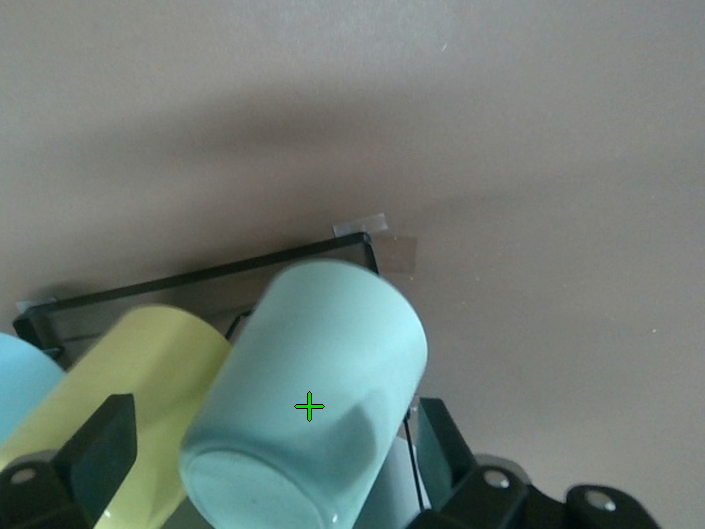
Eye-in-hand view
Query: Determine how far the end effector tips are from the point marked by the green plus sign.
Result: 2.0cm
